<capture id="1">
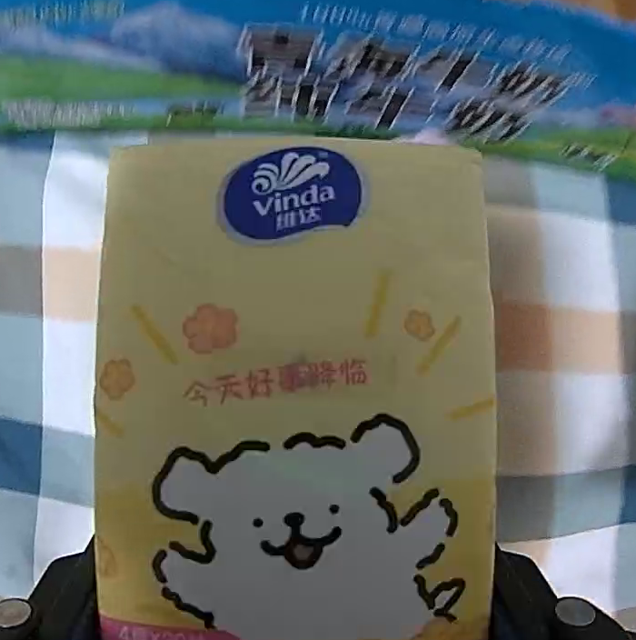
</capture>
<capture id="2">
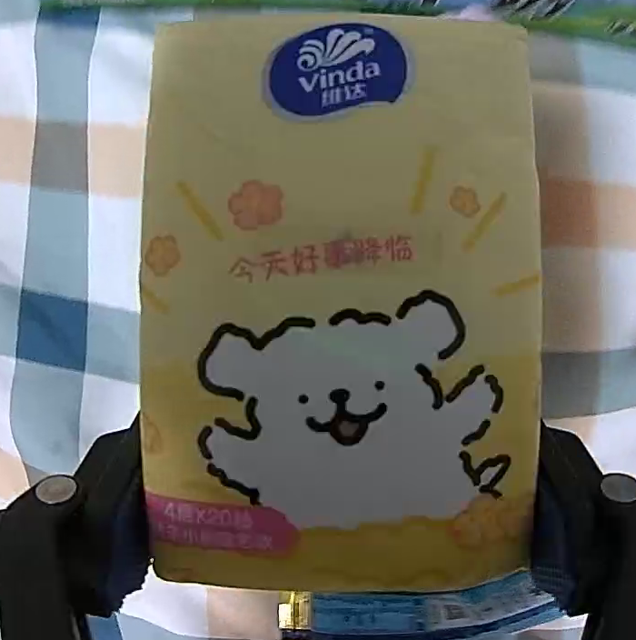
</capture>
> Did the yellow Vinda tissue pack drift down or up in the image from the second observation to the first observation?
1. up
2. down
2
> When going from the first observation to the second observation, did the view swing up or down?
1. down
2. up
1
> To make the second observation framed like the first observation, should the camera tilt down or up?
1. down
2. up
2
